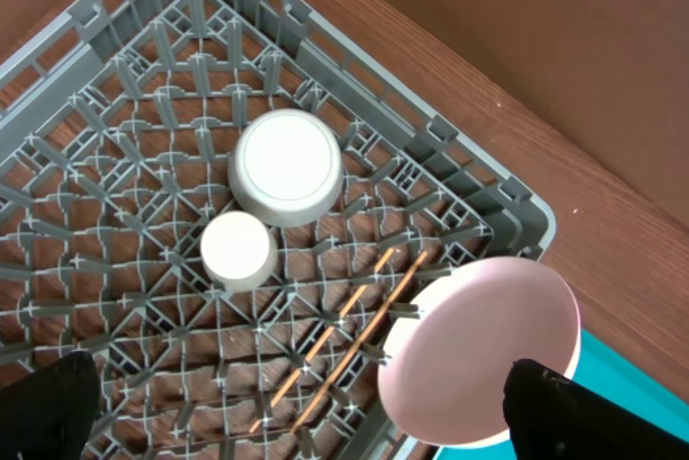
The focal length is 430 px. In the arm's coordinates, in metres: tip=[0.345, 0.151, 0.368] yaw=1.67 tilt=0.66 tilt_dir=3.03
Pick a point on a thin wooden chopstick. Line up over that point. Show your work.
Thin wooden chopstick: pixel (388, 252)
Going straight down, the gripper lands at: (245, 320)
Gap right in the image ≈ 0.154 m
Gap up in the image ≈ 0.076 m
Image right, in the arm's axes = (cos(yaw), sin(yaw)) = (cos(1.67), sin(1.67)) = (-0.099, 0.995)
Image up, in the arm's axes = (-sin(yaw), cos(yaw)) = (-0.995, -0.099)
Move = gap right × image right + gap up × image up = 0.154 × (-0.099, 0.995) + 0.076 × (-0.995, -0.099) = (-0.091, 0.146) m
New position = tip + move = (0.345, 0.151) + (-0.091, 0.146) = (0.254, 0.297) m
Length of the move = √((-0.091)² + 0.146²) = 0.172 m
Lined up to begin with (within 0.02 m)? 0.172 ≥ 0.02, so no
